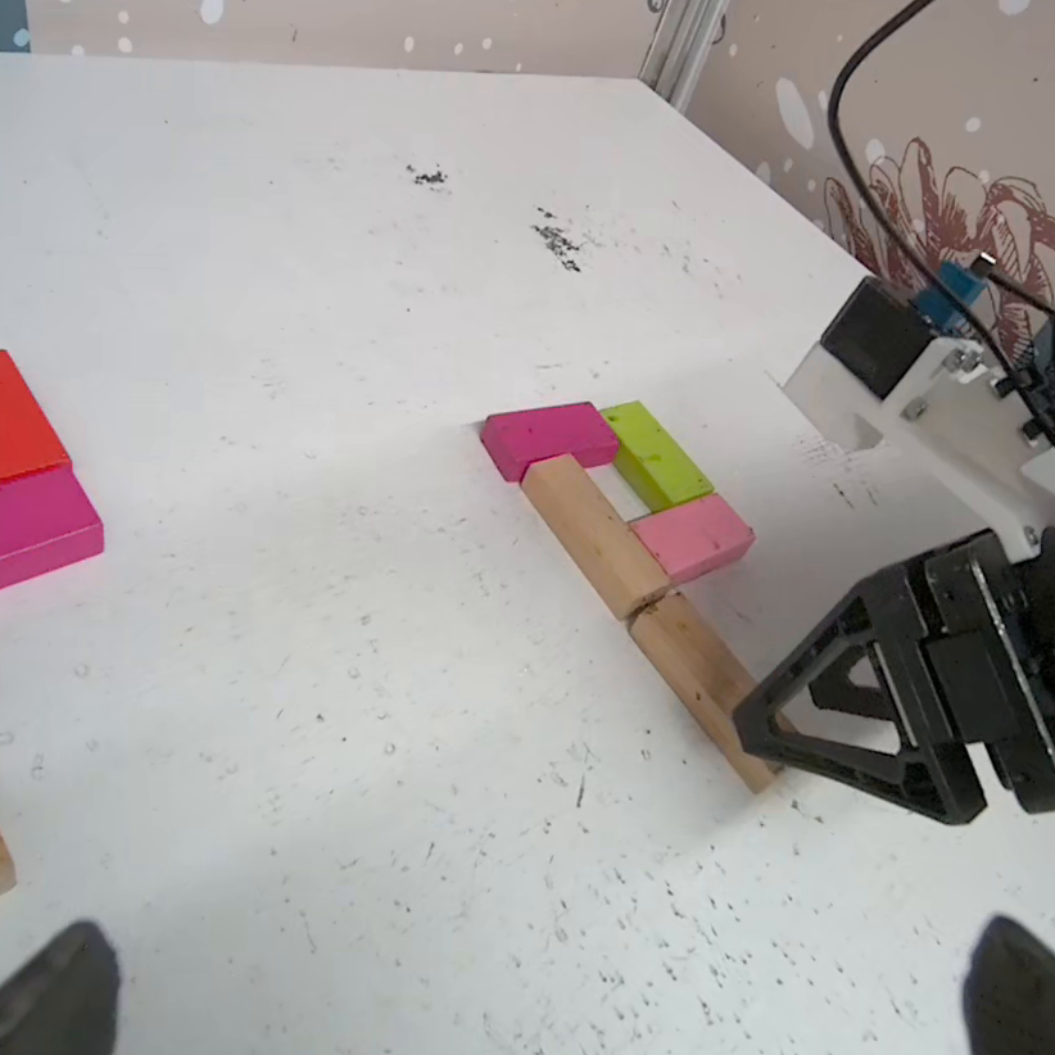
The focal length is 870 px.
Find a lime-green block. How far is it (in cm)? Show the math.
Pixel: (656, 466)
Edges: (605, 410), (686, 502)
Span in the image = √((686 - 605)² + (502 - 410)²) = 123 px
Physical span ≈ 5.9 cm
Distance = focal length × physical span / span in the image = 870 × 5.9 / 123 = 41.7 cm
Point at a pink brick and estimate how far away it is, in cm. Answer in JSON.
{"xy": [698, 535], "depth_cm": 38.8}
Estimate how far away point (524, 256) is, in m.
0.534
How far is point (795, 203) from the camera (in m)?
0.808
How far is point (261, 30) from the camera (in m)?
0.616
